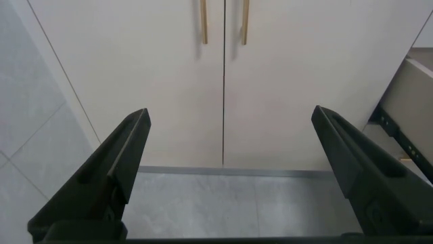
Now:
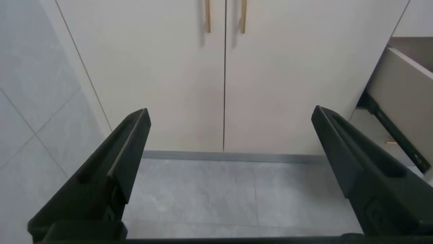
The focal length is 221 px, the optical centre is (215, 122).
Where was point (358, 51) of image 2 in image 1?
[374, 62]
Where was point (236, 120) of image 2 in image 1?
[236, 135]
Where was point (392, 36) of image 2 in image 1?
[412, 46]
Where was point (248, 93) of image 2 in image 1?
[250, 108]
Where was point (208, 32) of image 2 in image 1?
[205, 42]
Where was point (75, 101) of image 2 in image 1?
[58, 117]
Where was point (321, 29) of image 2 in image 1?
[332, 39]
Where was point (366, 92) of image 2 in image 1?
[381, 107]
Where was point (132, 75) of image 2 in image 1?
[121, 89]
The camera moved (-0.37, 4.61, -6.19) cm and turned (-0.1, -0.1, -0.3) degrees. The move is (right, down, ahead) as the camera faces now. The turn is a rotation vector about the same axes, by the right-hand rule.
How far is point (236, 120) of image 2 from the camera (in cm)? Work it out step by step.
In image 1: (236, 135)
Lens distortion: small
Without the rotation = (236, 135) rotated by (0.1, 0.1, 0.3) degrees = (236, 135)
Shift in y = 135 - 120 = 15 px
Pixels from centre = 135 - 122 = 13 px
Depth = (focal length * move down - pixels from centre * move ahead) / shift = (221 * 4.61 - 13 * (-6.19)) / 15 = (1018.81 - (-80.47)) / 15 = 1099.28 / 15 = 73.3 cm
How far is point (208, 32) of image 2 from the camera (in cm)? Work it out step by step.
In image 1: (205, 42)
Lens distortion: small
Without the rotation = (205, 42) rotated by (0.1, 0.1, 0.3) degrees = (206, 42)
Shift in y = 42 - 32 = 10 px
Pixels from centre = 42 - 122 = -80 px
Depth = (focal length * move down - pixels from centre * move ahead) / shift = (221 * 4.61 - (-80) * (-6.19)) / 10 = (1018.81 - 495.2) / 10 = 523.61 / 10 = 52.4 cm
